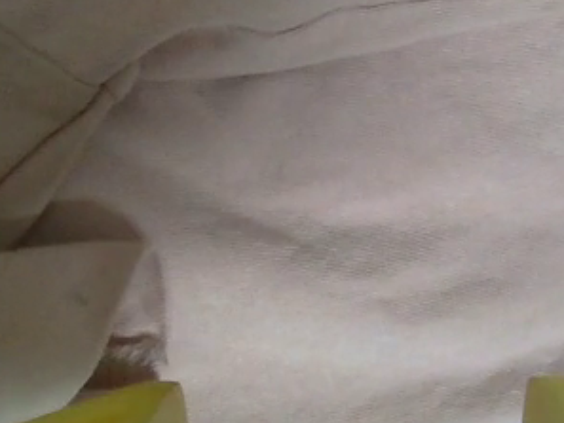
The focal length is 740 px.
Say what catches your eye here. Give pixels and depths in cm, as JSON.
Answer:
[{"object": "pink t-shirt", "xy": [394, 65], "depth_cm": 17.0}]

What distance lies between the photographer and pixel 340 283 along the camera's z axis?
0.176m

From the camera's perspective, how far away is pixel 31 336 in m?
0.134

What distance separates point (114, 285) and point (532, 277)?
111 mm

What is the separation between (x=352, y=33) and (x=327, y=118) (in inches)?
0.80

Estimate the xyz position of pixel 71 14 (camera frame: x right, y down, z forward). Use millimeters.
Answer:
(-41, -38, 144)

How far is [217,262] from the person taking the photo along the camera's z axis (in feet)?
0.538

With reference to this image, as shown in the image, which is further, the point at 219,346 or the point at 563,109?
the point at 563,109

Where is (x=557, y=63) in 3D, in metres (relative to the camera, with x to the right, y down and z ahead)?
(0.072, -0.039, 0.187)

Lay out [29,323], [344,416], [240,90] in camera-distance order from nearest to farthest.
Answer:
[29,323], [240,90], [344,416]

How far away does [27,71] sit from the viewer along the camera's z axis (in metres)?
0.144

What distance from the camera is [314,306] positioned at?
0.571 feet

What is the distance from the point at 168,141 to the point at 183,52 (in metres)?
0.019

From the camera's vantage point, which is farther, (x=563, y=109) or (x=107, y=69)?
(x=563, y=109)

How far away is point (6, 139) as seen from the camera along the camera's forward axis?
14.5cm

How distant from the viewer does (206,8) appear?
15.2 cm

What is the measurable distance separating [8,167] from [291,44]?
2.47 inches

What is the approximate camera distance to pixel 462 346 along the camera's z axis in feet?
0.631
